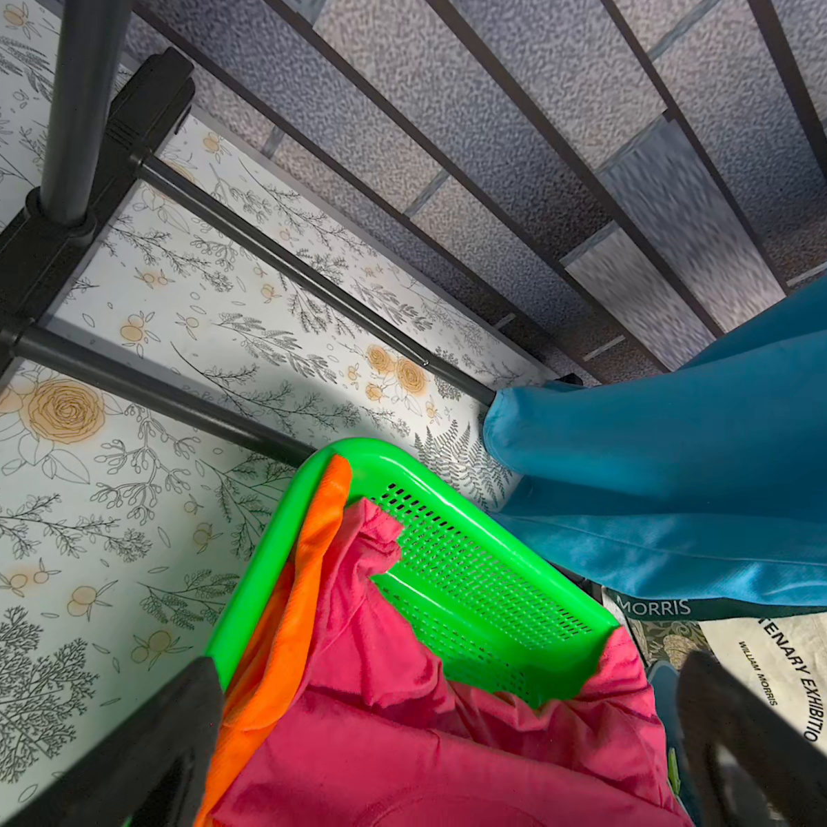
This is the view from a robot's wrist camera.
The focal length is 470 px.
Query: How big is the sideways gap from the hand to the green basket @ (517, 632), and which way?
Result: 6.9 cm right
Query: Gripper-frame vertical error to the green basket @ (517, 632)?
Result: 28.6 cm down
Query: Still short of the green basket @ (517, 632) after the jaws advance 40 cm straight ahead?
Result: Nope
